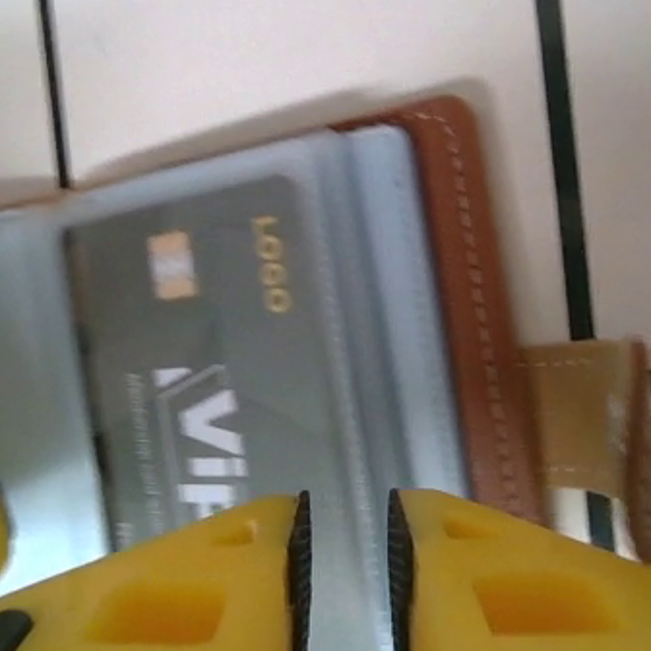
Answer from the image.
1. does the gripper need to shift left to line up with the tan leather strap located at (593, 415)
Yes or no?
No.
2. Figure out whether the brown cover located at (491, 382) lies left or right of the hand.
Right.
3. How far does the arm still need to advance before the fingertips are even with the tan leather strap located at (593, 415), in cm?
2.2 cm.
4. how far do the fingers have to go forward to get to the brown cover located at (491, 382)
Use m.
0.028 m.
